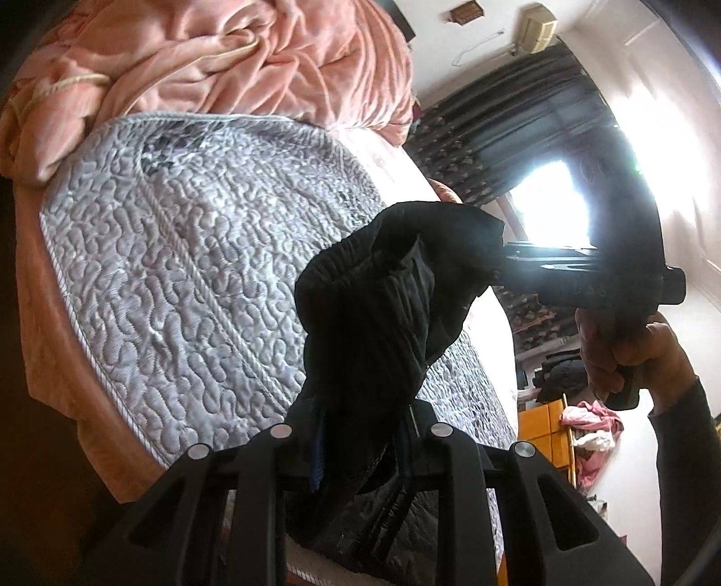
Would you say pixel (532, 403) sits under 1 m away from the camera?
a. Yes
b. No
b

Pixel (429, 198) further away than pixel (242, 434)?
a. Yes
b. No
a

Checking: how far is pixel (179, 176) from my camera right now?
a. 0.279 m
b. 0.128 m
a

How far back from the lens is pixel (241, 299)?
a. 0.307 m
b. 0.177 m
a

